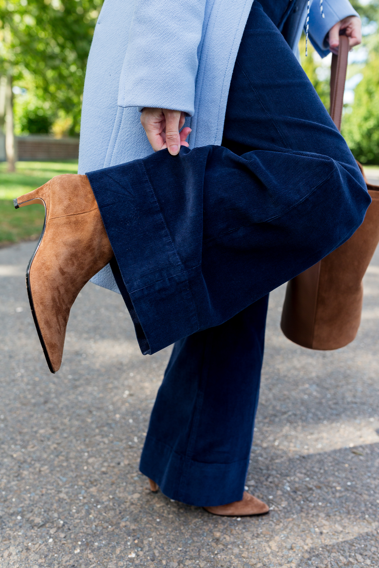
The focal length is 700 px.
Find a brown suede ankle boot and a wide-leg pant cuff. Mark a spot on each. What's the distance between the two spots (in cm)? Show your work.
Brown suede ankle boot: pixel (63, 255), depth: about 85.1 cm
Wide-leg pant cuff: pixel (144, 257), depth: about 85.2 cm
Offset across the image: about 9.8 cm
Depth offset = 85.2 - 85.1 = 0.1 cm
Straight-line distance = sqrt(offset across the image^2 + depth offset^2) = sqrt(9.8^2 + 0.1^2) = 9.8 cm
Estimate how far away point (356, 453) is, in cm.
127.2
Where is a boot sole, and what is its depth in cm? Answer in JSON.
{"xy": [28, 278], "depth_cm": 84.3}
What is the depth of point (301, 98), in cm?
91.3
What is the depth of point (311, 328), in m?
1.098
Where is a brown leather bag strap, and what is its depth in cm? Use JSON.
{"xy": [338, 80], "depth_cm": 113.2}
